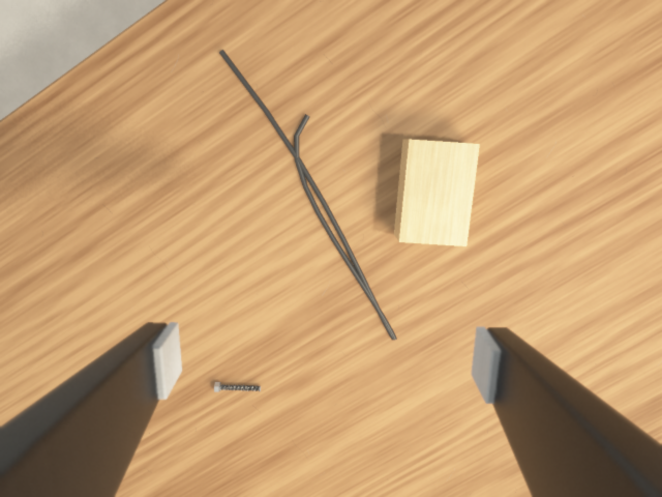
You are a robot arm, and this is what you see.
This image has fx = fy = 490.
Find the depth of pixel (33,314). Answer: Roughly 15.4 in
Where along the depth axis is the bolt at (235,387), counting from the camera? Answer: Roughly 15.8 in
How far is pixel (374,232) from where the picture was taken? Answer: Roughly 14.9 in
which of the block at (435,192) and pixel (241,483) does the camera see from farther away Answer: Pixel (241,483)
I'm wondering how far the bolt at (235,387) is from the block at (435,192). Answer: Roughly 8.8 in
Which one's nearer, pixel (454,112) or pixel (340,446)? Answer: Pixel (454,112)
